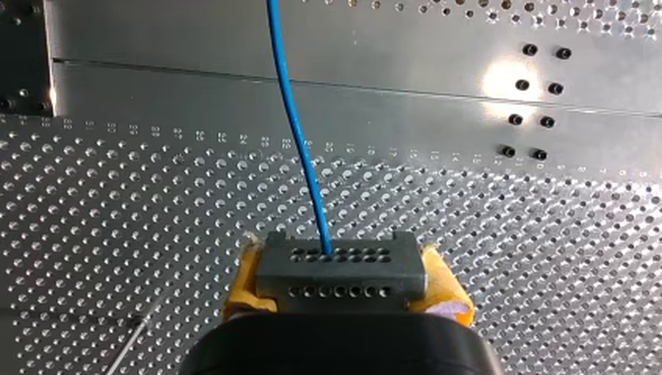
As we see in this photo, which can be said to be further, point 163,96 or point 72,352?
point 72,352

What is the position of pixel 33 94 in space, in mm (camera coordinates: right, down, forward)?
(-265, -94, 418)

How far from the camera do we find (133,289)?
48.4cm

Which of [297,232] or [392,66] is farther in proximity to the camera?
[297,232]

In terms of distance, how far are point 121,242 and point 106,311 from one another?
0.08 m

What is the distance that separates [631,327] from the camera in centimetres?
50.4

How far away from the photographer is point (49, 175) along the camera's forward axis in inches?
17.57

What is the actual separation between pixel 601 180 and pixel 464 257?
0.15 metres

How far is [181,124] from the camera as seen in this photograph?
0.43 m

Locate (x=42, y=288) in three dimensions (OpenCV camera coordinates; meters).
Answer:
(-0.297, 0.089, 0.483)

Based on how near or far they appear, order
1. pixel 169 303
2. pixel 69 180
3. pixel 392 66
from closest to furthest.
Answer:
pixel 392 66, pixel 69 180, pixel 169 303

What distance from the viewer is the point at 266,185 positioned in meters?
0.45

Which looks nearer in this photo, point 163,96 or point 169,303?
point 163,96

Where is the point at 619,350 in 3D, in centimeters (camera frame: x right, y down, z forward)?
(31.1, 16.3, 51.2)

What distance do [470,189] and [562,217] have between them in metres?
0.10

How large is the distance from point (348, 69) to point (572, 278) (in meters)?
0.31

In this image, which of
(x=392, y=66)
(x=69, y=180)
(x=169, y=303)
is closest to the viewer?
(x=392, y=66)

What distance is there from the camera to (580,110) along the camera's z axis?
16.92 inches

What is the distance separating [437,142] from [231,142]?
7.56 inches

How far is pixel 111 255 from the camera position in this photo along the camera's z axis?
1.547 feet

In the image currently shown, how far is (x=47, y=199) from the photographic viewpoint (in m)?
0.45

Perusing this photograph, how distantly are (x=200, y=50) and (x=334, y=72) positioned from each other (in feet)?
0.39

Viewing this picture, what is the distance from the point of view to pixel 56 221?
460 millimetres
